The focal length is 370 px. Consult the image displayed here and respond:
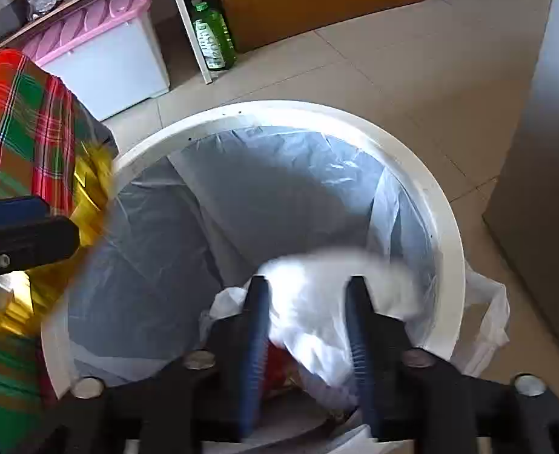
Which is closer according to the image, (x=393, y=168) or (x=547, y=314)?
(x=393, y=168)

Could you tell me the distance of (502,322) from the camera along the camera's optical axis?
0.191 m

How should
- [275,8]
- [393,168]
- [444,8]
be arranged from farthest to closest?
1. [444,8]
2. [275,8]
3. [393,168]

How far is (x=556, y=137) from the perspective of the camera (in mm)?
367

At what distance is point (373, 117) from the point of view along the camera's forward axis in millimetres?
893

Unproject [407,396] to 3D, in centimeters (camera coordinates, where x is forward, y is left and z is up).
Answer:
(7.1, -2.7, -3.7)

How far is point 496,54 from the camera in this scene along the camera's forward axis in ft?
3.182

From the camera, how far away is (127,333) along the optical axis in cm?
26.0

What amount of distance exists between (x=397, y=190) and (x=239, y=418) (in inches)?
6.72

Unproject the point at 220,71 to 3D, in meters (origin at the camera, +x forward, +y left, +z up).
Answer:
(1.110, 0.196, 0.493)

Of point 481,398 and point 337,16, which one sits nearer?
point 481,398

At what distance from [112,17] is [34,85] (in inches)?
24.90

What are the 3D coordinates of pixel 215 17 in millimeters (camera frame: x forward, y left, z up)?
(982, 201, 624)

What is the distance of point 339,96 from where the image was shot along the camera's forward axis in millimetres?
959

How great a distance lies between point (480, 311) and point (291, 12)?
3.845 feet

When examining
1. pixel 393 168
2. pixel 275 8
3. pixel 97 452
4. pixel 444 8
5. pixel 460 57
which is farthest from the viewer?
pixel 444 8

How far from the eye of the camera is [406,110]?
0.889 metres

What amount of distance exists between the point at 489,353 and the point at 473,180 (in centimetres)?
65.8

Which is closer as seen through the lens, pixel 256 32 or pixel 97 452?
pixel 97 452

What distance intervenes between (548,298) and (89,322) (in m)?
0.631

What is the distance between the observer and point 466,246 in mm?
644

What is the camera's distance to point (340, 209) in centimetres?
27.0

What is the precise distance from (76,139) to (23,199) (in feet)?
1.092
